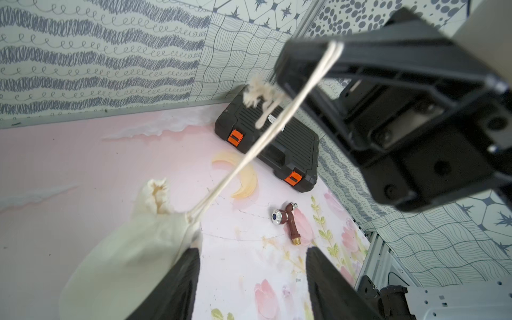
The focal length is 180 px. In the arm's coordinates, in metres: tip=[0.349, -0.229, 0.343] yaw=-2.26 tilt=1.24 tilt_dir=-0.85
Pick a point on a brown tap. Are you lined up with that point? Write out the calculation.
Brown tap: at (281, 216)
Going straight down, the gripper lands at: (174, 308)
Error right in the picture ≈ 0.223 m
Error up in the picture ≈ 0.189 m
Picture right, in the arm's axes = (cos(yaw), sin(yaw)) = (cos(-2.26), sin(-2.26)) = (-0.636, -0.772)
Picture up, in the arm's axes = (-sin(yaw), cos(yaw)) = (0.772, -0.636)
Move = error right × picture right + error up × picture up = 0.223 × (-0.636, -0.772) + 0.189 × (0.772, -0.636) = (0.004, -0.292) m
Goal = tip + move = (0.349, -0.229) + (0.004, -0.292) = (0.353, -0.521) m
Distance to move = √(0.004² + (-0.292)²) = 0.292 m
Lined up (within 0.02 m)? 0.292 ≥ 0.02, so no
